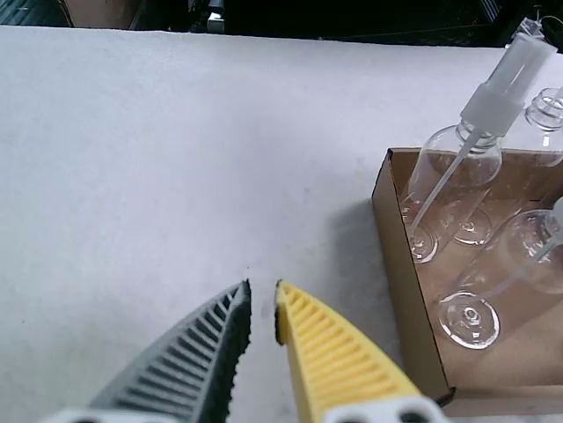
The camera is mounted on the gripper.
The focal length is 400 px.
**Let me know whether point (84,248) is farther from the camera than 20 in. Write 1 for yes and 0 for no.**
0

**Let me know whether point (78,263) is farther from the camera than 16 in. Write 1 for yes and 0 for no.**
0

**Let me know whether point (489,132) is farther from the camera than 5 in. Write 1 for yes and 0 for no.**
1

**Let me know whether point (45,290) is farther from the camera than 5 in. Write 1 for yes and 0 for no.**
1

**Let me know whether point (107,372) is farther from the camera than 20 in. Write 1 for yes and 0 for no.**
0

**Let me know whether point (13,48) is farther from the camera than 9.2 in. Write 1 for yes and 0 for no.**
1

